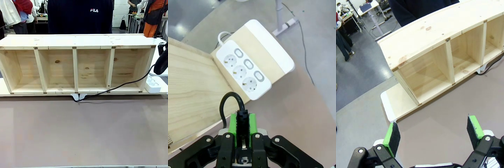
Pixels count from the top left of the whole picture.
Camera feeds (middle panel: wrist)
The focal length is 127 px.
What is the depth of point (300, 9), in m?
1.18
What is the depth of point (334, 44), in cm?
105.4
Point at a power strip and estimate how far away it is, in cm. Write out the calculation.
Location: (244, 70)
Edges: (233, 77), (253, 61)
Size in pixels = √((253 - 233)² + (77 - 61)²) = 26 px
Real size ≈ 6.9 cm
Distance = focal length × real size / size in pixels = 127 × 6.9 / 26 = 33.7 cm
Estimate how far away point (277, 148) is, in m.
0.09
